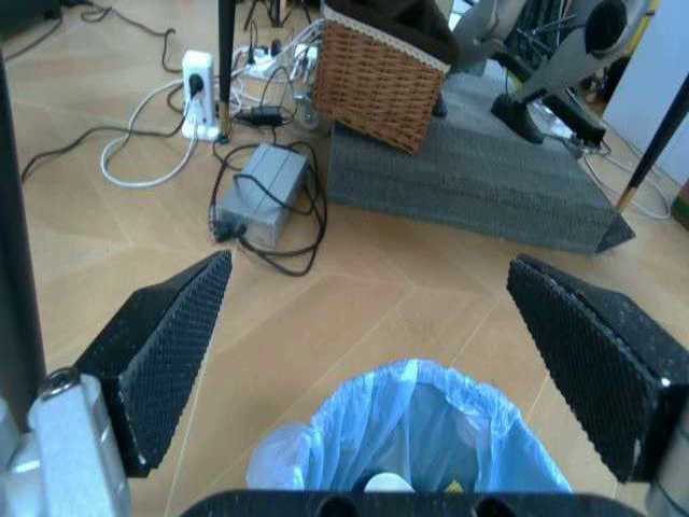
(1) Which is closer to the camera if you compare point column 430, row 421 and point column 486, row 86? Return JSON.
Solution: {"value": "point column 430, row 421"}
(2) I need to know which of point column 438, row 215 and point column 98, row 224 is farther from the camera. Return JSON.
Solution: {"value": "point column 438, row 215"}
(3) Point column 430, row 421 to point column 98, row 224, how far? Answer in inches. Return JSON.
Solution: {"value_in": 27.9}
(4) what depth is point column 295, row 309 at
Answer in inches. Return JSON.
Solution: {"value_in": 25.9}
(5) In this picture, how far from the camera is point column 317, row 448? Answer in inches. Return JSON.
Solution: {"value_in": 10.2}
